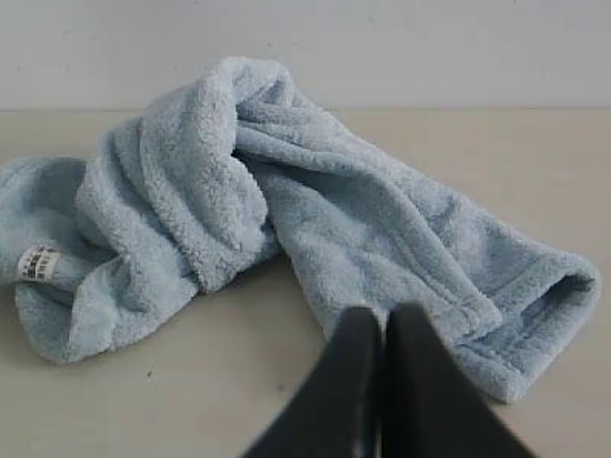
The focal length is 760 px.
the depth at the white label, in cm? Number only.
41.2
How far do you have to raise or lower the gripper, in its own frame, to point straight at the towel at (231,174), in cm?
down: 8.2
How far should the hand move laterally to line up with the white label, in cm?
left: 18.5
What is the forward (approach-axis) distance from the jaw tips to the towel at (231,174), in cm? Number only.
28.2
